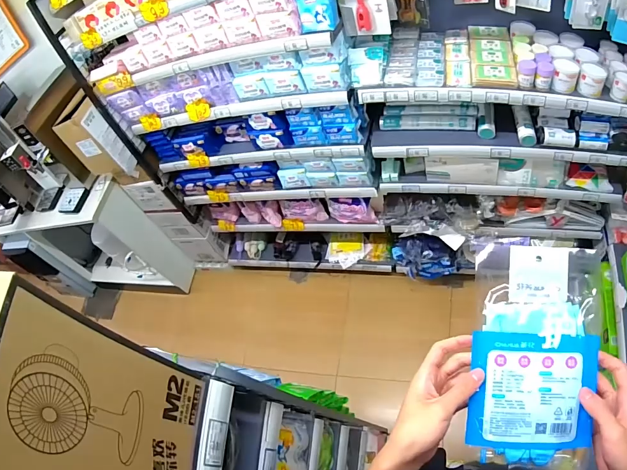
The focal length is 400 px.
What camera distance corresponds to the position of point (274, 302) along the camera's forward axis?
199.4 cm

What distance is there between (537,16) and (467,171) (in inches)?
22.31

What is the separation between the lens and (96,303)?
94.86 inches

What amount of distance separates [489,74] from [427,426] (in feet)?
2.989

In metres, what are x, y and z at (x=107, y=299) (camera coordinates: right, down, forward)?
(-1.410, 0.368, 2.371)

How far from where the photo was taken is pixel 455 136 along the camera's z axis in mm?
1124

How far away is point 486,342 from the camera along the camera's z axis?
0.380 meters

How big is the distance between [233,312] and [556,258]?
6.024 feet

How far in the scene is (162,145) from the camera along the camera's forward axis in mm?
1472

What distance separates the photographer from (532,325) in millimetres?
371

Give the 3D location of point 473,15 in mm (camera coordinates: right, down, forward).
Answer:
(426, -677, 981)

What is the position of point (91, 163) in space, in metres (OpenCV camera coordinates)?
(-1.066, -0.360, 1.634)

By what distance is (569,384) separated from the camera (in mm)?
329

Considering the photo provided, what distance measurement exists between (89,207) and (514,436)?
1779 mm

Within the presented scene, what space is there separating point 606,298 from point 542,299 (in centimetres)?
116.3

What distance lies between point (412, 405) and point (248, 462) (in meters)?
0.355

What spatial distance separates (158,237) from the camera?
1.953m

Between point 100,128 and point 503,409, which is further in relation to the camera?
point 100,128

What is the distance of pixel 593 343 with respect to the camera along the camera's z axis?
1.087 feet
